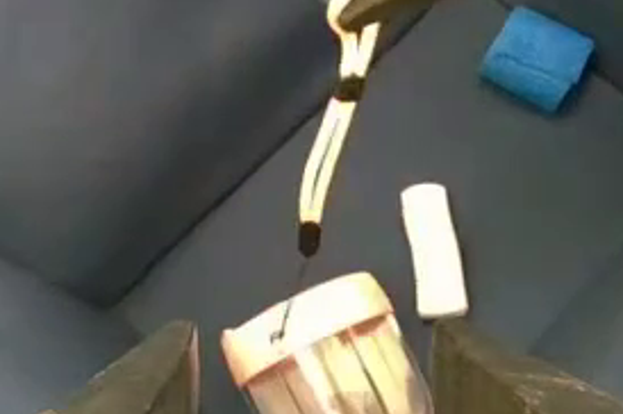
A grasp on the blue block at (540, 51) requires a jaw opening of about 55 millimetres.
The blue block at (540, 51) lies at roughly 442 millimetres from the camera.
